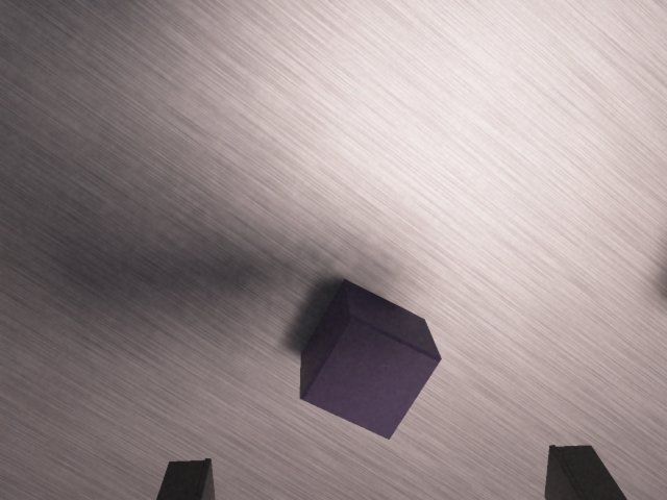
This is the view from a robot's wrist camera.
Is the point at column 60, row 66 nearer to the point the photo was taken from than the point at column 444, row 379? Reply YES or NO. YES
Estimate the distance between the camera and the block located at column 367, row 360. ~183 mm
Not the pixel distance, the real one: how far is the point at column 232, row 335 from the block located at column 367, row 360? ~52 mm
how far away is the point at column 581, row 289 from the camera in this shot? ~212 mm
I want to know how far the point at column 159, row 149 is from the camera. ~193 mm
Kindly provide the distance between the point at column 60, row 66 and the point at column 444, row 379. ~156 mm
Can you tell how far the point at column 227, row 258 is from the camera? ~204 mm
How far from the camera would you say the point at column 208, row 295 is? ~208 mm
